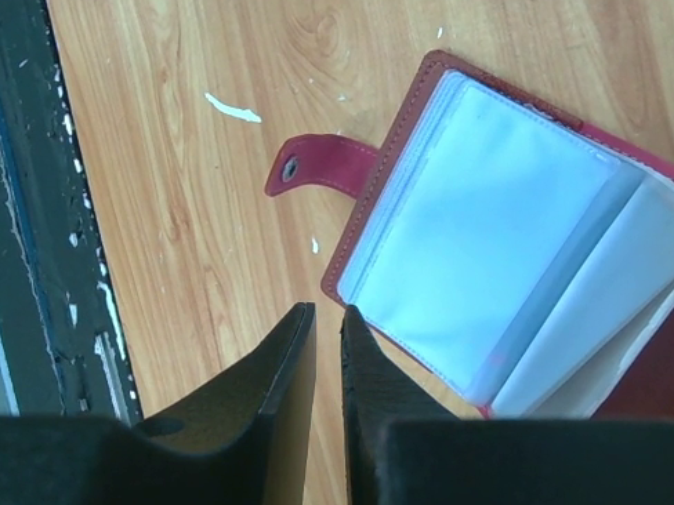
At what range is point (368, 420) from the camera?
76 mm

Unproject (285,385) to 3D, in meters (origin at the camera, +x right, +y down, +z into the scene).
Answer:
(-0.009, 0.022, 0.100)

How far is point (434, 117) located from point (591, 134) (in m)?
0.051

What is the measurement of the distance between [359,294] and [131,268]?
145 mm

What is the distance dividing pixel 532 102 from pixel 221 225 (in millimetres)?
148

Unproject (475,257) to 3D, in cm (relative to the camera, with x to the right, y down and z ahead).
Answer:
(4.6, 0.2, 19.8)

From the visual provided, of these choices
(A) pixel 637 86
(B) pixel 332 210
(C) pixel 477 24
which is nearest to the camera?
(A) pixel 637 86

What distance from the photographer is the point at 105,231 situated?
32.0cm

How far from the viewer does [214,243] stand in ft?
0.913

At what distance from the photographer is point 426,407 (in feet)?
0.270

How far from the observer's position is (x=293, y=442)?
0.117 meters

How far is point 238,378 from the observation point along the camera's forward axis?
3.82 inches

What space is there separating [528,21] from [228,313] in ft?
0.585

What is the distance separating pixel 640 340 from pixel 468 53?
0.108 meters

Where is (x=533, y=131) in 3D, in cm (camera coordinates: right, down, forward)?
(6.1, -3.7, 18.2)

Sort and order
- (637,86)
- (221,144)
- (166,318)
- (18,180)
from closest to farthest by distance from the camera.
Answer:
(637,86)
(221,144)
(166,318)
(18,180)

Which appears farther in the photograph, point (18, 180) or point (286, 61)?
point (18, 180)

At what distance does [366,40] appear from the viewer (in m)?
0.221

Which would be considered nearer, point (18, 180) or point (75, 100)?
point (75, 100)

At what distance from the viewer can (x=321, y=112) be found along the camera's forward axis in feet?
0.775

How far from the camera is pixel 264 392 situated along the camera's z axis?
0.091 meters

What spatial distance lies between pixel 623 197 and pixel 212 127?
0.175 meters

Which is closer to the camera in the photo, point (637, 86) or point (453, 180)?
point (637, 86)
